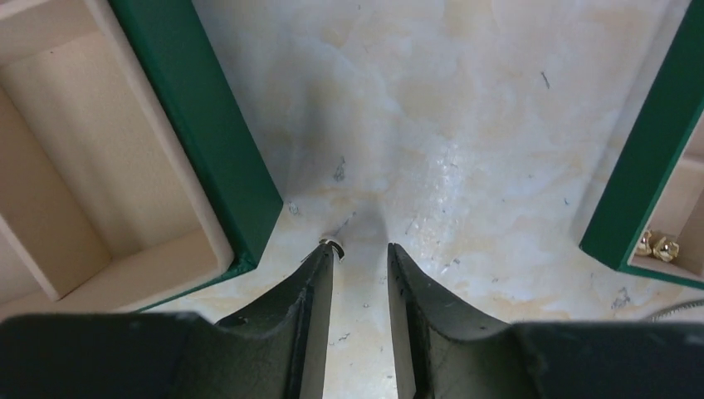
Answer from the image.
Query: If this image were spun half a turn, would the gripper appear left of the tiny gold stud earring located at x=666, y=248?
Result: no
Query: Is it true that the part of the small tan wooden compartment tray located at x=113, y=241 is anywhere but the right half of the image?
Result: yes
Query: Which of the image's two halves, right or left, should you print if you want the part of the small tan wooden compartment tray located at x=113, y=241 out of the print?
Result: right
